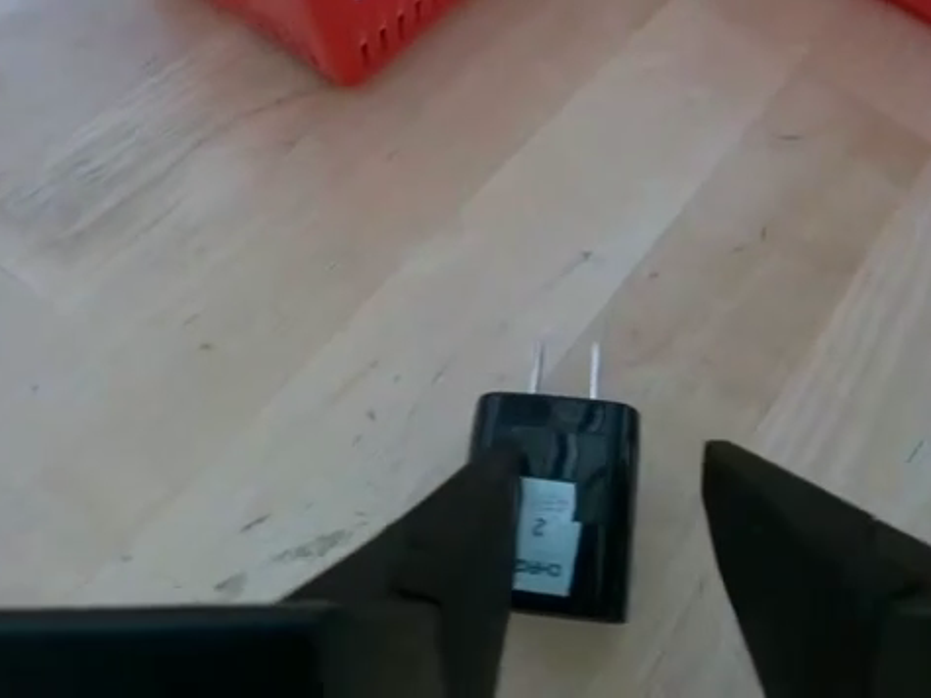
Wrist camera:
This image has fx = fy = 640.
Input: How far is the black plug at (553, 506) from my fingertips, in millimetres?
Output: 13 millimetres
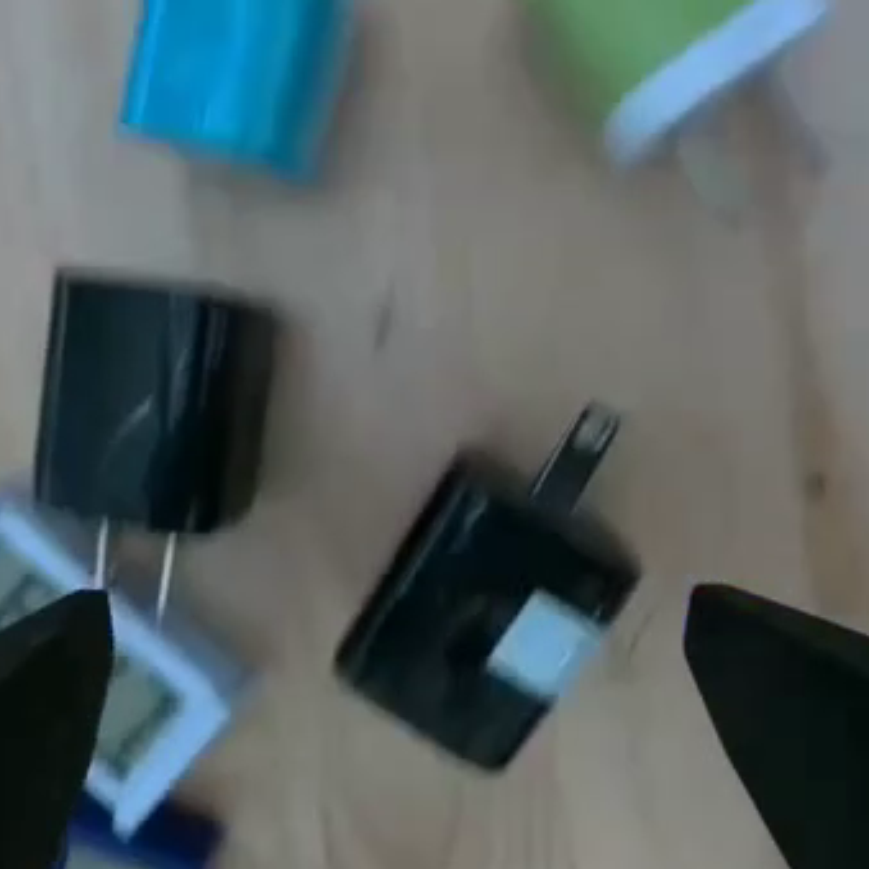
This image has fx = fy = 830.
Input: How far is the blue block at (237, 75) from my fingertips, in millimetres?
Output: 82 millimetres
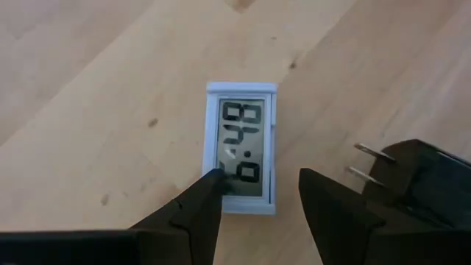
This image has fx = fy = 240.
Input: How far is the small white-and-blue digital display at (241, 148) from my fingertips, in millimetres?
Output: 16 millimetres
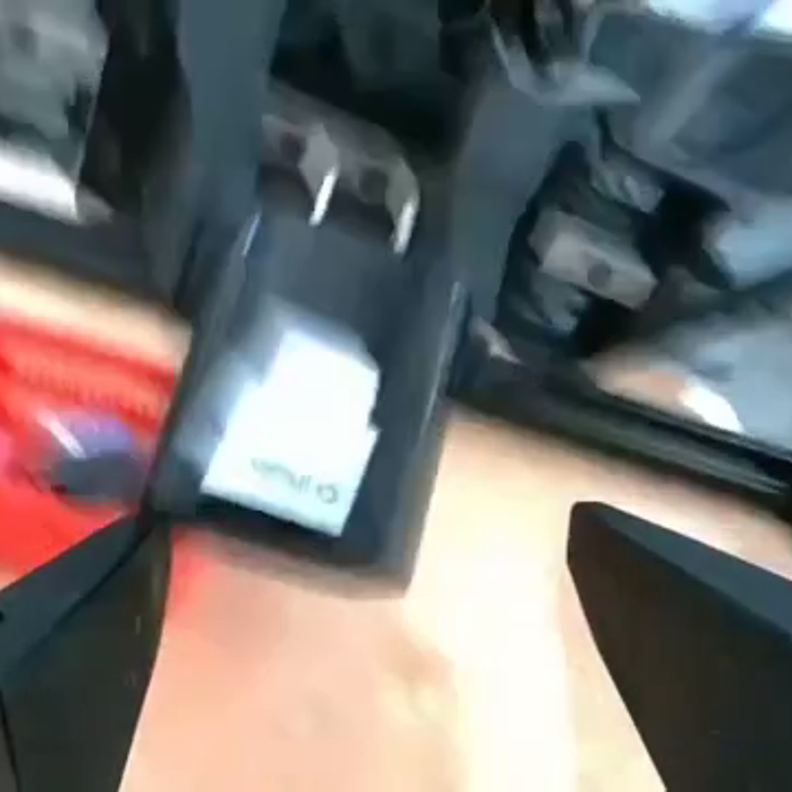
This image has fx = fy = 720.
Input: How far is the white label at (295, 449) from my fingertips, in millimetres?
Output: 19 millimetres
